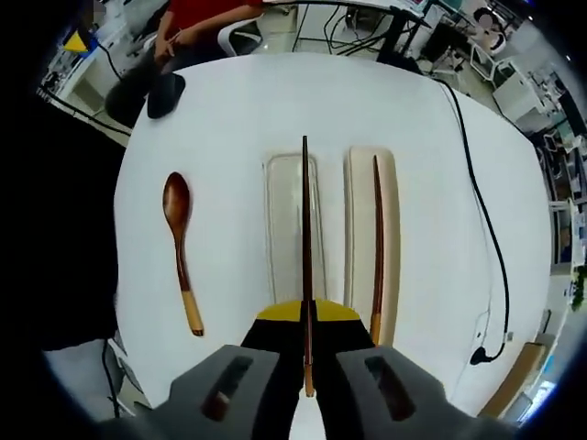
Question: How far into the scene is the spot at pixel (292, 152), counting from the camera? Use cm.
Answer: Roughly 20.8 cm.

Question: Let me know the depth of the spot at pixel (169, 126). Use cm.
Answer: Roughly 20.9 cm.

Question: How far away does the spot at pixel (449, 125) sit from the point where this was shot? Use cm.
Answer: Roughly 23.6 cm.

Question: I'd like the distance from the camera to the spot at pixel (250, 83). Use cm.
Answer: Roughly 22.6 cm.

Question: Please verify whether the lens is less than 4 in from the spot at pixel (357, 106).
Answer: No.

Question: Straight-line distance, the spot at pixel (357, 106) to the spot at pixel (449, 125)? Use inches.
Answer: Roughly 7.0 in.

